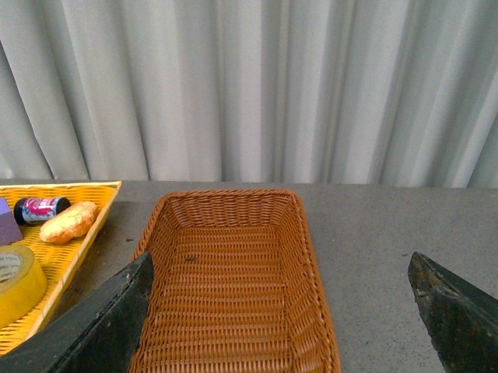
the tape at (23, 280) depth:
391 mm
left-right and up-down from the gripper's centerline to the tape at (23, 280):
Left 296 mm, then down 225 mm
